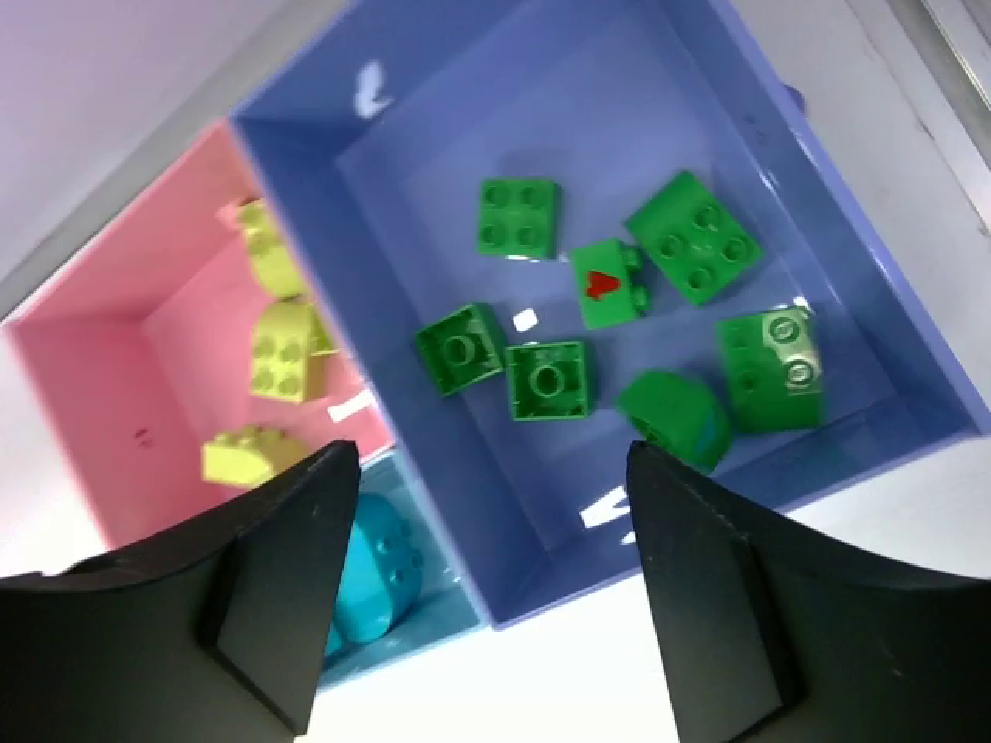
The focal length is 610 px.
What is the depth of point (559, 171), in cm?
26.2
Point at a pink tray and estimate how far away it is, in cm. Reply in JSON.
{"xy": [135, 341], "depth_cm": 34.8}
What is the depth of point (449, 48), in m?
0.265
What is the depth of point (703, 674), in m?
0.094
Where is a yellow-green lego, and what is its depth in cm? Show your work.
Pixel: (290, 341)
Endpoints: (288, 401), (292, 302)
Size in the image = sqrt((292 - 288)^2 + (401 - 302)^2) = 99 px
True size: about 4.9 cm
Depth = focal length * true size / size in the image = 610 * 4.9 / 99 = 30.2 cm
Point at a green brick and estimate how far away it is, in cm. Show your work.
Pixel: (686, 231)
Endpoints: (656, 195), (731, 282)
Size in the image = sqrt((731 - 656)^2 + (282 - 195)^2) = 115 px
True size: about 4.5 cm
Depth = focal length * true size / size in the image = 610 * 4.5 / 115 = 23.9 cm
